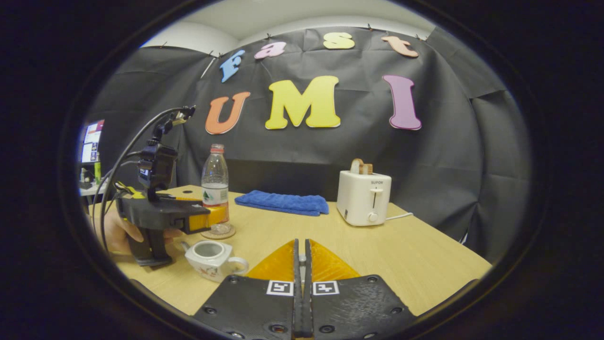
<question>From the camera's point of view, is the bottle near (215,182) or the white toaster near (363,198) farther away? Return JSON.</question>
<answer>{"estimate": "white toaster"}</answer>
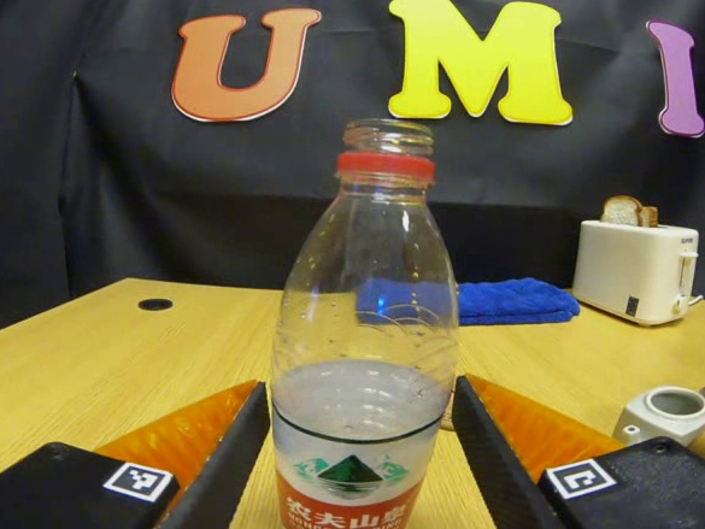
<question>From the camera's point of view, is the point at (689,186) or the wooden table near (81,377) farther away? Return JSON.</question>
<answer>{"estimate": "point at (689,186)"}</answer>
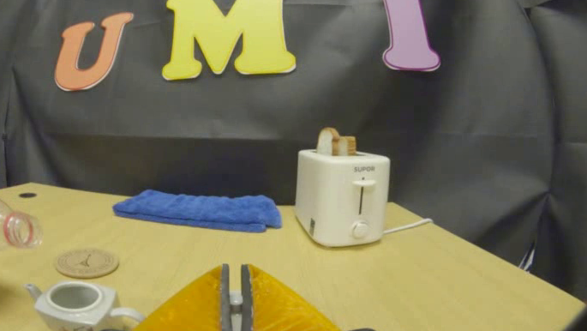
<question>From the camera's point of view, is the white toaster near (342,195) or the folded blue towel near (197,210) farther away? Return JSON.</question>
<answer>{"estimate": "folded blue towel"}</answer>
